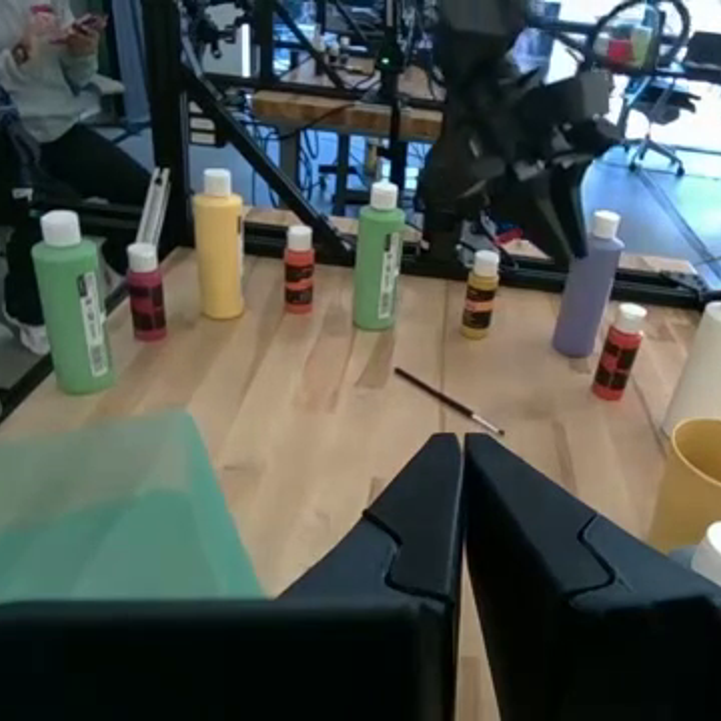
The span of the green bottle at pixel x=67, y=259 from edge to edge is 5 centimeters.
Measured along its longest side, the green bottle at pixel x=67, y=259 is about 16 centimeters.
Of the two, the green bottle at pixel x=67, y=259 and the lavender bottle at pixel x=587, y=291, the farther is the lavender bottle.
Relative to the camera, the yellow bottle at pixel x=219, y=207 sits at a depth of 66 centimeters.
